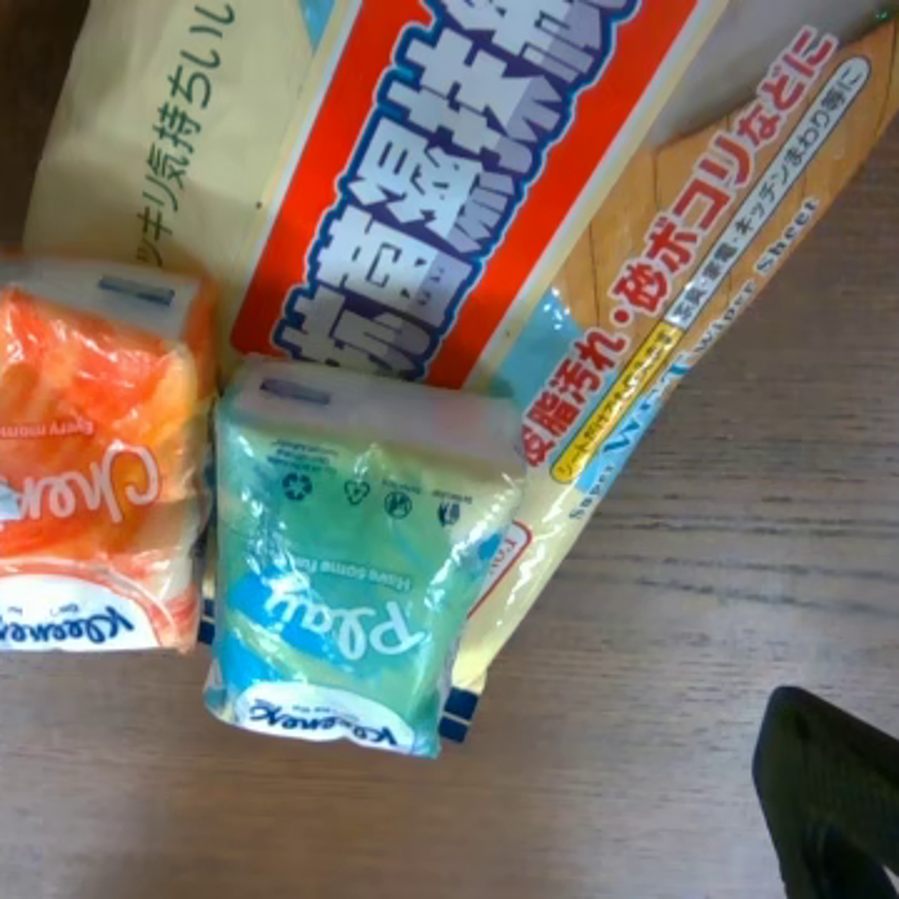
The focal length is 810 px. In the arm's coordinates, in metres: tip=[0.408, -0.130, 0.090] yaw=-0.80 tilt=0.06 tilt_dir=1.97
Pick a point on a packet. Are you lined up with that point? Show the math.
Packet: pixel (38, 353)
Spot straight below the gripper: (374, 547)
Offset right in the image: about -0.053 m
Offset up in the image: about 0.030 m
Image right, in the arm's axes = (cos(yaw), sin(yaw)) = (cos(-0.80), sin(-0.80)) = (0.697, -0.717)
Image up, in the arm's axes = (-sin(yaw), cos(yaw)) = (0.717, 0.697)
Move = offset right * image right + offset up * image up = -0.053 * (0.697, -0.717) + 0.030 * (0.717, 0.697) = (-0.015, 0.059) m
Target = tip + move = (0.408, -0.130) + (-0.015, 0.059) = (0.393, -0.071) m
Length of the move = sqrt((-0.015)^2 + 0.059^2) = 0.061 m
Lined up (within 0.02 m)? 0.061 >= 0.02, so no
